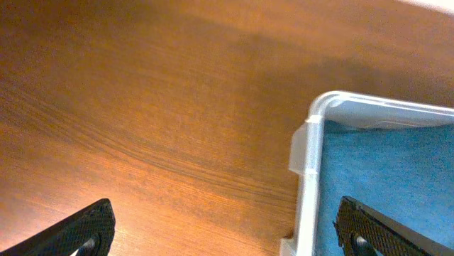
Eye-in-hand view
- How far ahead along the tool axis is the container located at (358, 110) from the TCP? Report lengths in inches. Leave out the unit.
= 6.6
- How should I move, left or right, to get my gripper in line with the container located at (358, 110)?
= right
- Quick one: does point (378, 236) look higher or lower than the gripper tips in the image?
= lower
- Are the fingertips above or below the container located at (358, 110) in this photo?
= below
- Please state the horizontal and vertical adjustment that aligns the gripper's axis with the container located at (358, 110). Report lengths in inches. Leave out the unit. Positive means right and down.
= 5.7, 0.9
